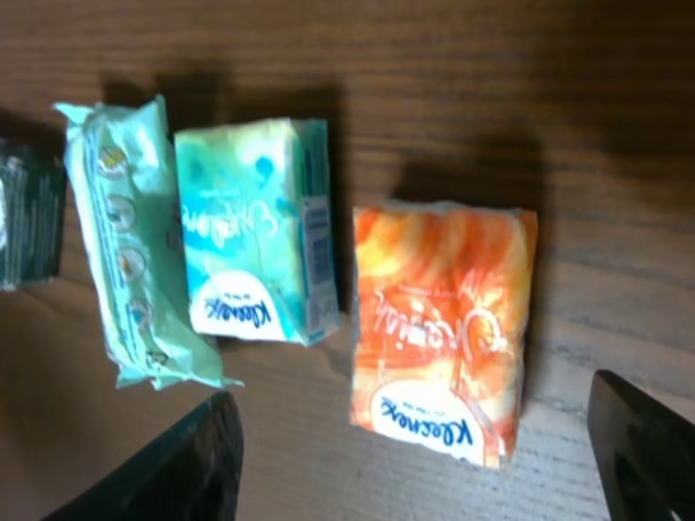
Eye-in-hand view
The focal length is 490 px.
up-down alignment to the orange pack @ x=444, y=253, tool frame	Up by 14 mm
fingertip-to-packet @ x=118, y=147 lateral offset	Left by 97 mm
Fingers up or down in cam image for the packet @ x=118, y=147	Up
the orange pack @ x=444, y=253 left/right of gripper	Right
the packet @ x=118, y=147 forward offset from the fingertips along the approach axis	94 mm
